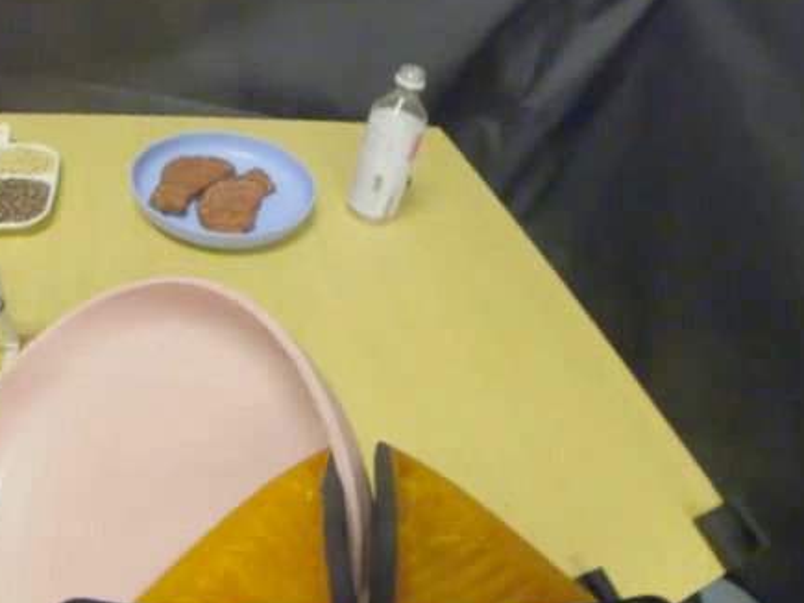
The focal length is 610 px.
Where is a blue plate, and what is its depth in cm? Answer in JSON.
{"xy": [246, 152], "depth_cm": 73.2}
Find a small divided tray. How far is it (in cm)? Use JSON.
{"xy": [8, 171], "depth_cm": 60.7}
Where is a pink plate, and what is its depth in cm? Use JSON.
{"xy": [82, 439], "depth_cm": 21.7}
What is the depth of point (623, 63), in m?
1.027
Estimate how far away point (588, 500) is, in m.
0.422
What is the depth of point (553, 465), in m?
0.451
